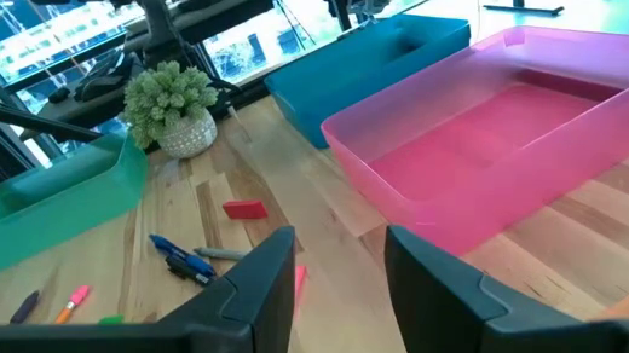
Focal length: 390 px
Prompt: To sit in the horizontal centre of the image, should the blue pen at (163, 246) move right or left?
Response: right

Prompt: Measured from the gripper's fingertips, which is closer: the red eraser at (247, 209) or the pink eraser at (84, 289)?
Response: the red eraser

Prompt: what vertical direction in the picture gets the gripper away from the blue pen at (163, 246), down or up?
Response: up

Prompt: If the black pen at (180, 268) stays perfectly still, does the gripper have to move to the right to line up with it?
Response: no

